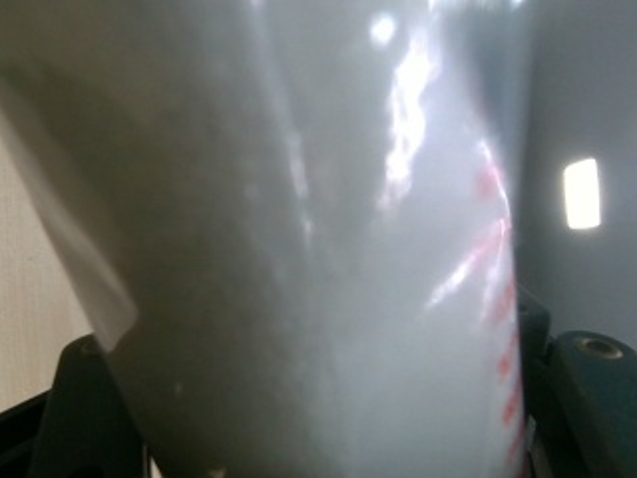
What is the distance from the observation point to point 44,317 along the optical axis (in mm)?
191

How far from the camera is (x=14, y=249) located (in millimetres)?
176

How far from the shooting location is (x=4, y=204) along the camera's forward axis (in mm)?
172

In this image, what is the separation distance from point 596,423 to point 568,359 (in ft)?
0.04

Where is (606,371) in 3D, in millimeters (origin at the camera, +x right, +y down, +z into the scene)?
(45, 21, 71)

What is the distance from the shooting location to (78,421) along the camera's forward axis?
58mm

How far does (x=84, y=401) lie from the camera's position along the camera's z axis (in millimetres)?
61

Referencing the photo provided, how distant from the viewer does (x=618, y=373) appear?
0.233ft

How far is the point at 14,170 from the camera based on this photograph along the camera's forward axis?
17.8cm

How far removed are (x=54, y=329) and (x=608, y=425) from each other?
21.4cm

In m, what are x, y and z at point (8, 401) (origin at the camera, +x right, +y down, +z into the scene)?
(-0.130, 0.068, 0.169)

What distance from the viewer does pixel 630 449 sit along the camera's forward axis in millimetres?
58

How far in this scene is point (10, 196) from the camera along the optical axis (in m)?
0.17

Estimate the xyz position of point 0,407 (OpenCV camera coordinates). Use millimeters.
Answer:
(-130, 69, 165)
